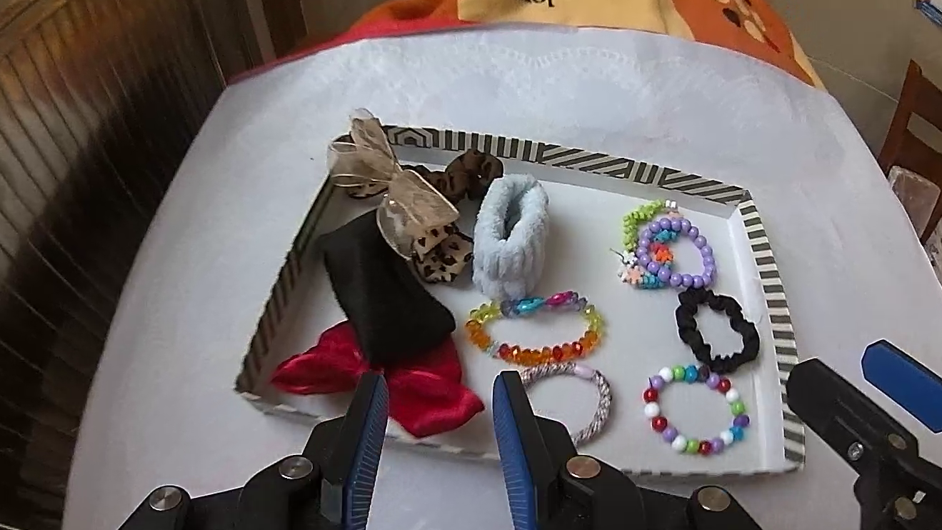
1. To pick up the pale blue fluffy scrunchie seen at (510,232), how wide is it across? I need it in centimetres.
Something like 4.4 centimetres.
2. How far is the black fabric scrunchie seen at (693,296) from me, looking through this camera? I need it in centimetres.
It's 26.6 centimetres away.
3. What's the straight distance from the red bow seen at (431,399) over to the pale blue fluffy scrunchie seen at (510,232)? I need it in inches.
Looks like 4.4 inches.
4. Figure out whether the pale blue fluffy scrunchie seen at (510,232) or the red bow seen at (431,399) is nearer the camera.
I'd say the red bow.
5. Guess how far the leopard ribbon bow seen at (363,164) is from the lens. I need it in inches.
Looks like 11.5 inches.
